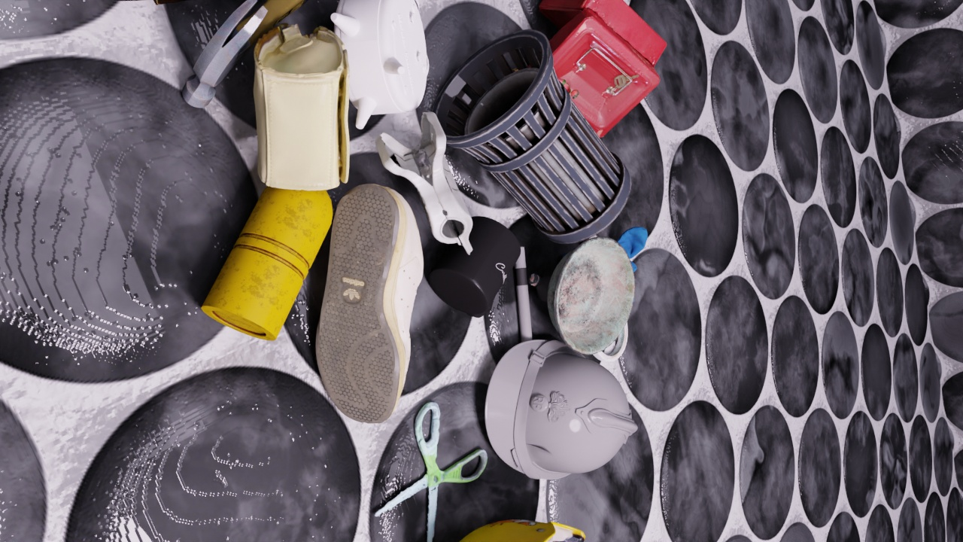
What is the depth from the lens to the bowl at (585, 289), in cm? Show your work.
Opposite edges: (592, 238), (592, 355)
Real size across the view: about 15.6 cm
Size in the image = 355 - 238 = 117 px
Focal length: about 690 px
Depth = focal length * real size / size in the image = 690 * 15.6 / 117 = 92.0 cm
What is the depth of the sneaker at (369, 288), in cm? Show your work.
Opposite edges: (386, 186), (351, 419)
Real size across the view: about 24.4 cm
Size in the image = sqrt((386 - 351)^2 + (419 - 186)^2) = 236 px
Depth = focal length * real size / size in the image = 690 * 24.4 / 236 = 71.3 cm
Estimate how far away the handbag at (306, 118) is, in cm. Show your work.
Opposite edges: (296, 25), (296, 190)
Real size across the view: about 14.7 cm
Size in the image = 190 - 25 = 165 px
Depth = focal length * real size / size in the image = 690 * 14.7 / 165 = 61.5 cm
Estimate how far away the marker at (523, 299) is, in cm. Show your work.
Opposite edges: (520, 247), (527, 340)
Real size across the view: about 12.3 cm
Size in the image = sqrt((527 - 520)^2 + (340 - 247)^2) = 93 px
Depth = focal length * real size / size in the image = 690 * 12.3 / 93 = 91.3 cm
